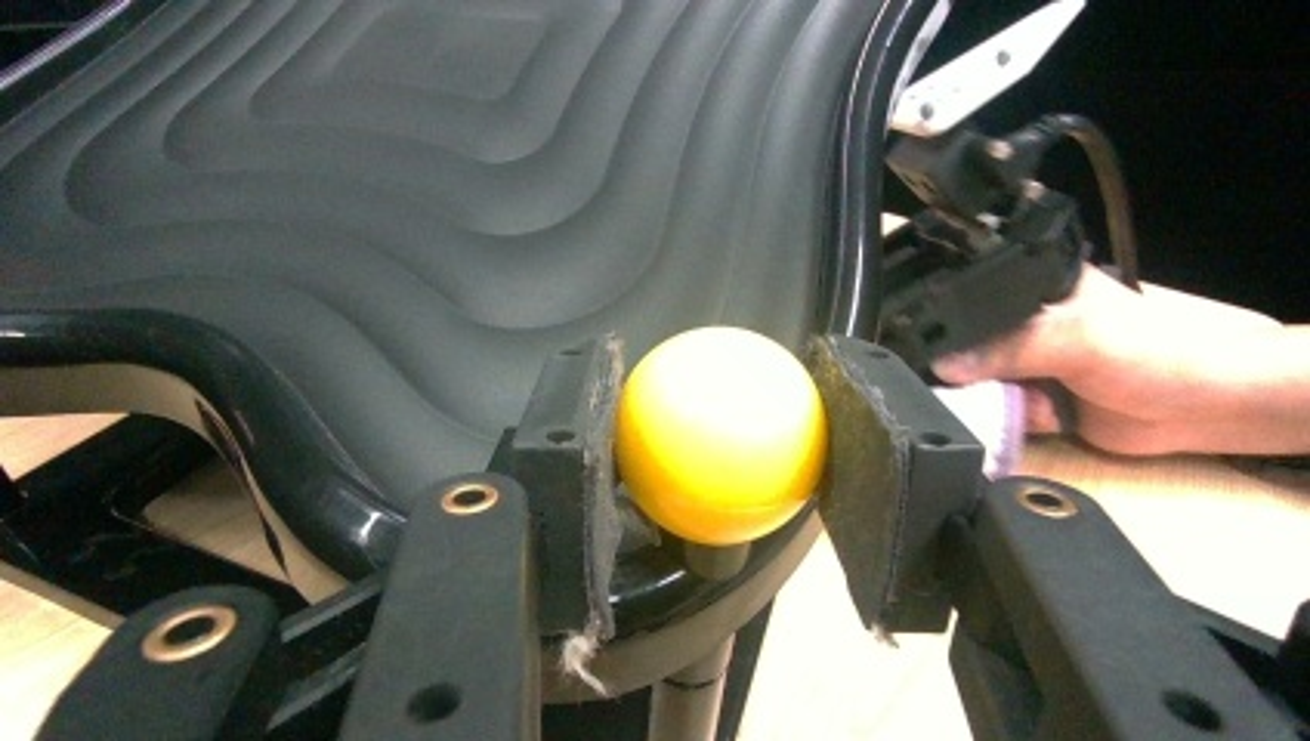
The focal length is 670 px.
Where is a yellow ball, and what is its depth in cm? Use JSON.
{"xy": [718, 433], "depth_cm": 9.0}
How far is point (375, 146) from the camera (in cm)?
20.3
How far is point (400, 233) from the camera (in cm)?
18.3
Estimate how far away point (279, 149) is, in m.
0.20
